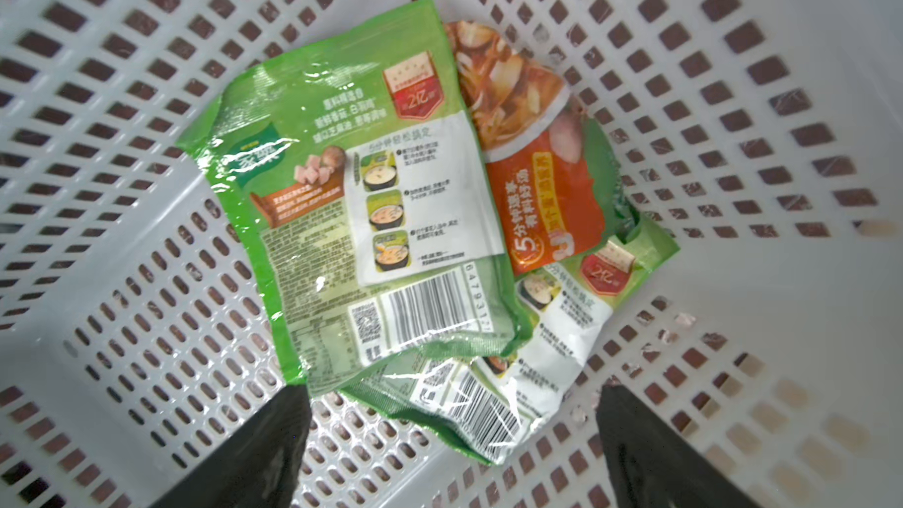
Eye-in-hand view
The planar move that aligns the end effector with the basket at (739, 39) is 7.7 cm right and 8.6 cm up.
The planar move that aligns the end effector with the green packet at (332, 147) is 5.7 cm left and 4.3 cm up.
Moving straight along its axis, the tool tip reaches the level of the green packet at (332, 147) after 9.1 cm.
